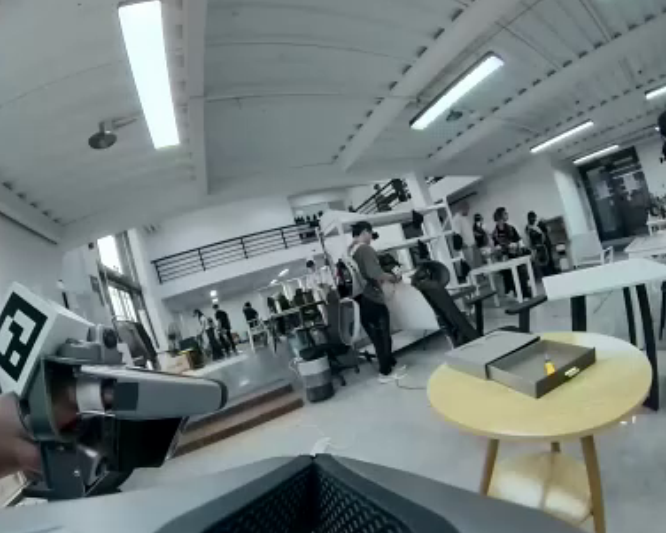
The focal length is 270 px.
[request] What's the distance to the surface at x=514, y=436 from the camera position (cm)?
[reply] 38.6 cm
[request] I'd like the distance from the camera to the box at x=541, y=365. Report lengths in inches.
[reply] 23.2 in
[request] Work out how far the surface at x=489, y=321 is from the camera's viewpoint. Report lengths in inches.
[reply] 137.4 in
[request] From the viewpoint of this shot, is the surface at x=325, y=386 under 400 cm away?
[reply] Yes
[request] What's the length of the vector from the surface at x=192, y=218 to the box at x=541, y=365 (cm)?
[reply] 520.2 cm
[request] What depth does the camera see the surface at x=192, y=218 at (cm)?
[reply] 460.5 cm
